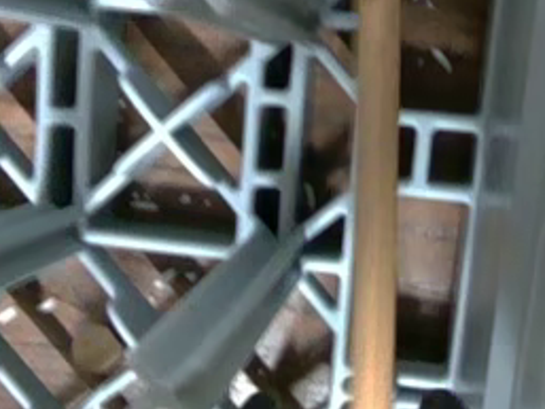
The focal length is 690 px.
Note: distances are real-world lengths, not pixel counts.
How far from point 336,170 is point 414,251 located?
0.027 meters

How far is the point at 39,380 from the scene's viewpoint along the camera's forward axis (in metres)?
0.184

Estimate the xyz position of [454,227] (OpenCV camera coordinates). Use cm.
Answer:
(4.2, 0.5, 15.6)

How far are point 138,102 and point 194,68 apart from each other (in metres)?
0.015

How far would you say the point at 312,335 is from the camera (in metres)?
0.166

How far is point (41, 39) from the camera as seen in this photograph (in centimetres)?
16.1

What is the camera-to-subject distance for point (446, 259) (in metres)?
0.158

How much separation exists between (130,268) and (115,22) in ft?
0.191

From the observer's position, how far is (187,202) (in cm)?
16.8

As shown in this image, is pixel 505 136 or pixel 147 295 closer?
pixel 505 136

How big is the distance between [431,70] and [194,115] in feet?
0.180

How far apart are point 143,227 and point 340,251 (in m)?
0.048

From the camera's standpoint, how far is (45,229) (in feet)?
0.516

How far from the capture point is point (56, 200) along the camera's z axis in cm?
16.8

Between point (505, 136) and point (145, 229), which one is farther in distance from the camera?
point (145, 229)

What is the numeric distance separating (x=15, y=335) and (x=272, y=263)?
0.083 m

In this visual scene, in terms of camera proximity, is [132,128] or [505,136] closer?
[505,136]

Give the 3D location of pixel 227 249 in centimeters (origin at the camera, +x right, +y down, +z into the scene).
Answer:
(-1.0, 1.0, 16.2)

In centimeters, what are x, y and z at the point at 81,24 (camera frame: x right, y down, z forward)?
(-4.2, -4.0, 15.6)

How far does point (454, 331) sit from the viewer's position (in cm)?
15.6

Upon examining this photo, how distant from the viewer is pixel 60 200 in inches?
6.62
